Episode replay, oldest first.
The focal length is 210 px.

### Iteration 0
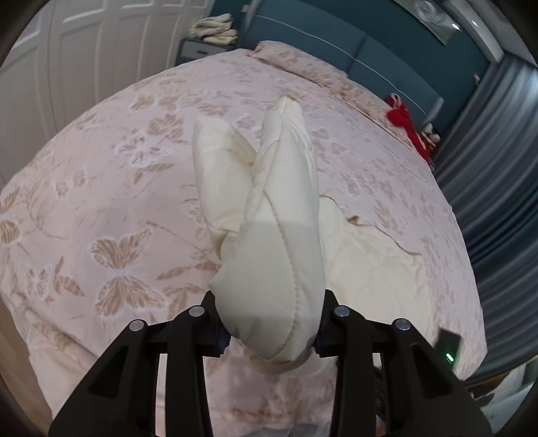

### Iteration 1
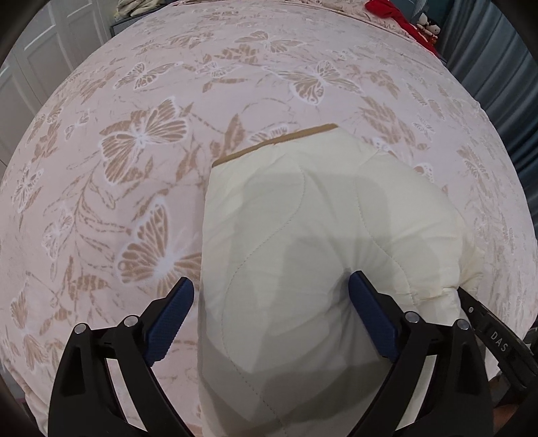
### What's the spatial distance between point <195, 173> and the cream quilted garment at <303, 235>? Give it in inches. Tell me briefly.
~5.0 inches

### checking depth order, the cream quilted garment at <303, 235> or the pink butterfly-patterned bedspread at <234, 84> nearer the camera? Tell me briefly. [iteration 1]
The cream quilted garment, it seems.

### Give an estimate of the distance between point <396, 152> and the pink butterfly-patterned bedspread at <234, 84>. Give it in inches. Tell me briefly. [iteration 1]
Roughly 9.7 inches.

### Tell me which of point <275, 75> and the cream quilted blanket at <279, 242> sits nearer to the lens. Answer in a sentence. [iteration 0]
The cream quilted blanket at <279, 242> sits closer.

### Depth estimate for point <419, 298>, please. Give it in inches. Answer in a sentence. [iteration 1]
It's 4.0 inches away.

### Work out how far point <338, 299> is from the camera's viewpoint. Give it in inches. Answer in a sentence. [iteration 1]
It's 4.3 inches away.

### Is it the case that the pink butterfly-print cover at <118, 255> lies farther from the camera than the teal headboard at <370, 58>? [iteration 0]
No.

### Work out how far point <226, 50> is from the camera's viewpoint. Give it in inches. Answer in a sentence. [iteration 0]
That's 47.3 inches.

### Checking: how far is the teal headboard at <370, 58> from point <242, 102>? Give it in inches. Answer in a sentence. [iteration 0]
I get 58.1 inches.

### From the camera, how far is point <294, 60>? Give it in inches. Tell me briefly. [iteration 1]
11.6 inches or so.

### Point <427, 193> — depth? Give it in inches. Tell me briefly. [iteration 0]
Maybe 35.9 inches.

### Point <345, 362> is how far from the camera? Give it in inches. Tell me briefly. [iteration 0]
Looks like 2.0 inches.

